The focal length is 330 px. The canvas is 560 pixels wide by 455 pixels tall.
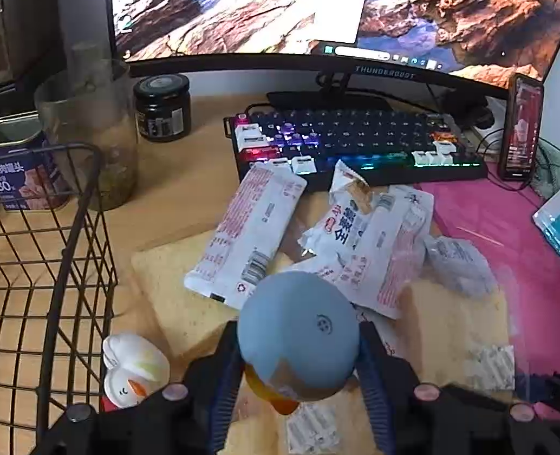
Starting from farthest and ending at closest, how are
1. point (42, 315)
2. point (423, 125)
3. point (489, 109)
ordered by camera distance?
point (489, 109) → point (423, 125) → point (42, 315)

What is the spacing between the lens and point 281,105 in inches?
17.44

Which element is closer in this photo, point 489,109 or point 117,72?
point 117,72

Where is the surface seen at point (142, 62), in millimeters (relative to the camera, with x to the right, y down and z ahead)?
(-129, -154, 263)

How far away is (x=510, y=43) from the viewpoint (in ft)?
0.964

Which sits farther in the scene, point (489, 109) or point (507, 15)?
point (489, 109)

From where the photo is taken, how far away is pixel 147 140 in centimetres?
36.3

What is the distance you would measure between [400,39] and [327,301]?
0.306 meters

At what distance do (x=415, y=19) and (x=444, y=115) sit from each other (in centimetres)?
17.5

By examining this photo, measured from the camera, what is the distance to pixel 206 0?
9.20 inches

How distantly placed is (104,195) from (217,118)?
0.636 ft

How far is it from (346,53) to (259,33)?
0.297 feet

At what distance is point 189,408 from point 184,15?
0.291 metres

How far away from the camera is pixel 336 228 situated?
258 millimetres

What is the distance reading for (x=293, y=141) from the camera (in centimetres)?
33.6

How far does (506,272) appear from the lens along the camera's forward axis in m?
0.277

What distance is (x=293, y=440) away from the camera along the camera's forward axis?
15.0 cm

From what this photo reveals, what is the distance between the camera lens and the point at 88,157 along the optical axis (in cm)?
23.9

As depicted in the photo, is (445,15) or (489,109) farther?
(489,109)

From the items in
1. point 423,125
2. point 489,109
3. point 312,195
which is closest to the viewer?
point 312,195

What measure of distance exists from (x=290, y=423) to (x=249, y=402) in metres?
0.037

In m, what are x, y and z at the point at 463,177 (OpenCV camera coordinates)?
(0.225, -0.063, 0.363)

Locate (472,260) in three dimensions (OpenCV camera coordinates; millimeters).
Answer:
(164, 28, 249)
